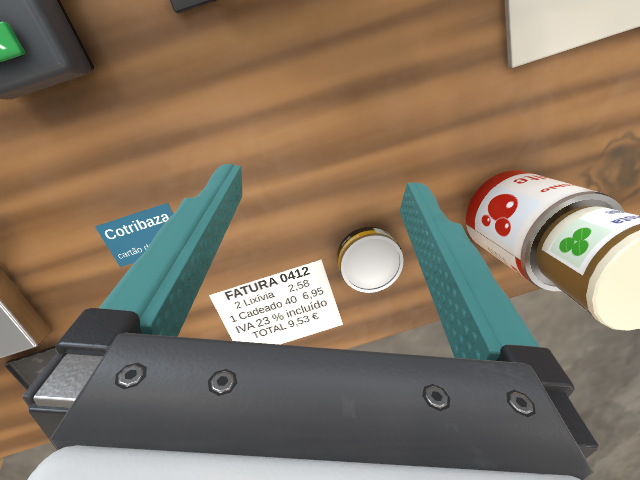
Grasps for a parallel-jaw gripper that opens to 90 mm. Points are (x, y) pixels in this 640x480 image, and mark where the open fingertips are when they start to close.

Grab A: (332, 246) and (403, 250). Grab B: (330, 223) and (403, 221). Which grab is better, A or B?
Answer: A

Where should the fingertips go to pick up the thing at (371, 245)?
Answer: [[335, 272], [399, 238]]

